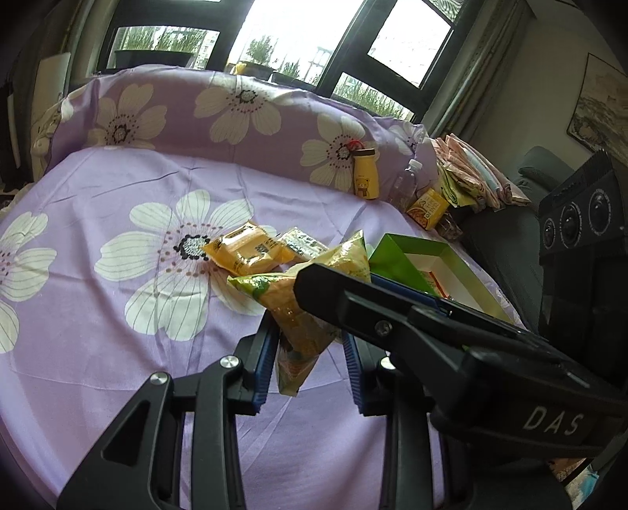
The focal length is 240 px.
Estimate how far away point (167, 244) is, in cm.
25.8
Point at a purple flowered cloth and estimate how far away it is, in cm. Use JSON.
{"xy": [118, 322], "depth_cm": 16.2}
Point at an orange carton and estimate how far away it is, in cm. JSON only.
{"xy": [428, 208], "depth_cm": 68.3}
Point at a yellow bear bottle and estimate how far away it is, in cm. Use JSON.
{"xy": [366, 173], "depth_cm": 63.0}
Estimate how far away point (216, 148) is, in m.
0.504
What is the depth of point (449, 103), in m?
1.103
